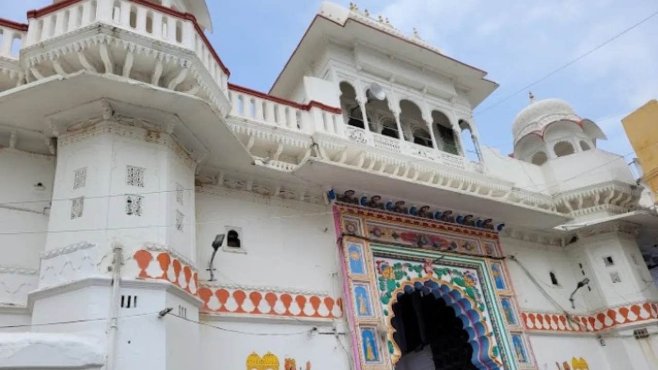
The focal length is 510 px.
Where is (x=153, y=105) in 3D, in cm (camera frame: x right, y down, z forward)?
(-191, -87, 562)

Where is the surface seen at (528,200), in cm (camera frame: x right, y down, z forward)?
(388, 29, 999)

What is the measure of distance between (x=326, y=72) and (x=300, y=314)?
4.30 m

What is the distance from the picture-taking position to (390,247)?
25.5 ft

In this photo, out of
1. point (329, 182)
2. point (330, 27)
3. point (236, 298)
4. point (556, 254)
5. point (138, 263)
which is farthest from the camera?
point (556, 254)

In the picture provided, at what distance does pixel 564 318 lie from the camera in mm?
9469

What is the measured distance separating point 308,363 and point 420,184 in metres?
3.09

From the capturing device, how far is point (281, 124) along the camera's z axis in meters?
7.40

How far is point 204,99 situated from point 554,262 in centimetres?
774

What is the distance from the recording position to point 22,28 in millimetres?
5883

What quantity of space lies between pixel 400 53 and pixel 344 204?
3.48 metres

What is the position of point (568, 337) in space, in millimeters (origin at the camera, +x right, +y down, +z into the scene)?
(4309, 2745, 9266)

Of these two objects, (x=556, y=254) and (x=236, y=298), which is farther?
(x=556, y=254)

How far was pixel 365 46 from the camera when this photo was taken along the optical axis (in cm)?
920

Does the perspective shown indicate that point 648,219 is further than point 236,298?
Yes

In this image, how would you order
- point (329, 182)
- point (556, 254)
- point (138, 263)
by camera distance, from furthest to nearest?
point (556, 254) > point (329, 182) > point (138, 263)

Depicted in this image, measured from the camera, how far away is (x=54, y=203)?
5.31m

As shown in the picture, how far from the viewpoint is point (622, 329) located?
30.6 feet

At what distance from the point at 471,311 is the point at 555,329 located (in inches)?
82.6

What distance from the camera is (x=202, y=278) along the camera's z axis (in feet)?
19.7

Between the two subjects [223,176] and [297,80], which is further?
[297,80]

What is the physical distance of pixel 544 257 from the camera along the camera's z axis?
398 inches

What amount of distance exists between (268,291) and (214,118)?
7.24 ft
